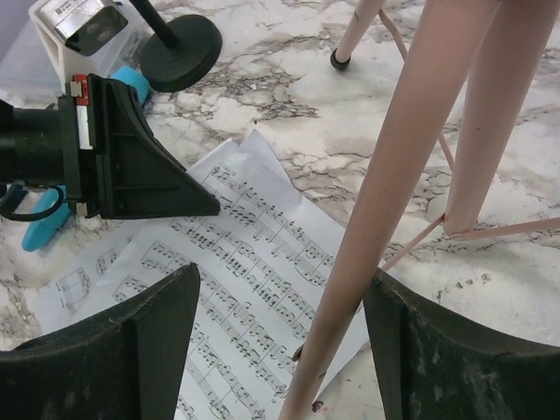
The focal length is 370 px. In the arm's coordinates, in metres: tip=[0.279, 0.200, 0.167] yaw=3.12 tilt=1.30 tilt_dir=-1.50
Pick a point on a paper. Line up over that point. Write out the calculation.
Paper: at (264, 256)
Spot straight below the gripper: (347, 326)
Gap right in the image ≈ -0.068 m
Gap up in the image ≈ 0.063 m
Image right, in the arm's axes = (cos(yaw), sin(yaw)) = (cos(3.12), sin(3.12)) = (-1.000, 0.022)
Image up, in the arm's axes = (-sin(yaw), cos(yaw)) = (-0.022, -1.000)
Move = gap right * image right + gap up * image up = -0.068 * (-1.000, 0.022) + 0.063 * (-0.022, -1.000) = (0.067, -0.064) m
New position = tip + move = (0.279, 0.200) + (0.067, -0.064) = (0.346, 0.136) m
Distance to move = sqrt(0.067^2 + (-0.064)^2) = 0.093 m
Lined up already (within 0.02 m)? 0.093 >= 0.02, so no
